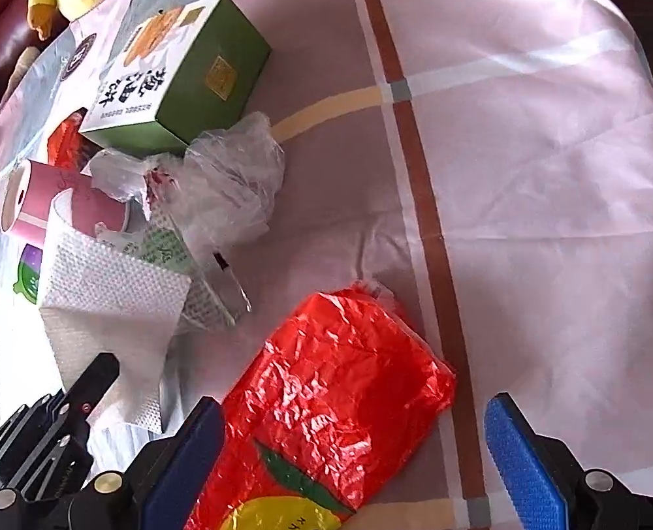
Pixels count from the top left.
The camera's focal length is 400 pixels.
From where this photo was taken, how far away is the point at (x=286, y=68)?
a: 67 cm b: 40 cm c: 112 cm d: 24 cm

d: 24 cm

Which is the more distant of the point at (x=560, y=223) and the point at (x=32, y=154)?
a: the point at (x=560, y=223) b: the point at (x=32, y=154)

b: the point at (x=32, y=154)

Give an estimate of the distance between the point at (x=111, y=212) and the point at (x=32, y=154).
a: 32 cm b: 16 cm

a: 32 cm

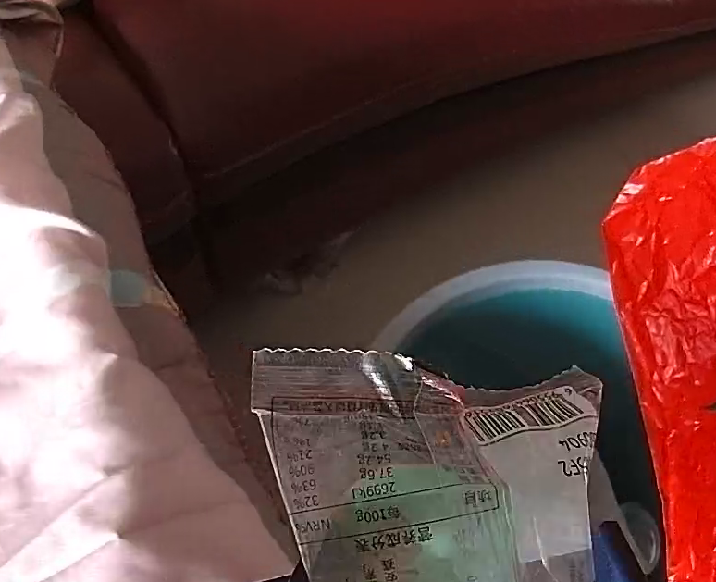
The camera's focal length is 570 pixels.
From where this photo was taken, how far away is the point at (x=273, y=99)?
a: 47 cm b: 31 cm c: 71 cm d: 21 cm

a: 47 cm

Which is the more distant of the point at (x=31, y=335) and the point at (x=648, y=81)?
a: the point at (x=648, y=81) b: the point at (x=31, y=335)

a: the point at (x=648, y=81)

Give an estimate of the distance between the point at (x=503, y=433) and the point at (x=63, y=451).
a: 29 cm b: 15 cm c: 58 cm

b: 15 cm

